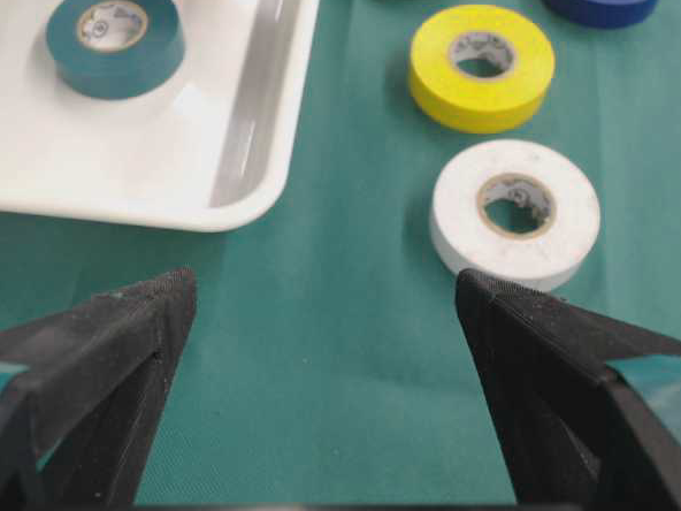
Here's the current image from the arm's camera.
Q: Quick one: the point at (346, 352) or the point at (243, 65), which is farther out from the camera? Reply in plain English.
A: Probably the point at (243, 65).
Q: Roughly how far is the point at (472, 109) from the point at (245, 271) in the actual scene? Reply in plain English.
A: Straight line: 14.1 cm.
Q: How much more depth does the point at (634, 187) have than the point at (137, 363)? Reply in plain English.
A: Just about 24.4 cm.
Q: How much distance separates the camera from the point at (472, 109)? Reply in plain English.
A: 37.5 cm or so.
Q: How far is the point at (243, 65) from the point at (634, 187)? Reply in plain English.
A: It's about 21.8 cm.
Q: How far into the scene is the point at (226, 182), counting from the camera? Reply in plain English.
A: Approximately 37.1 cm.
Q: Quick one: depth of the point at (245, 271)? Reply in plain English.
A: It's roughly 34.7 cm from the lens.
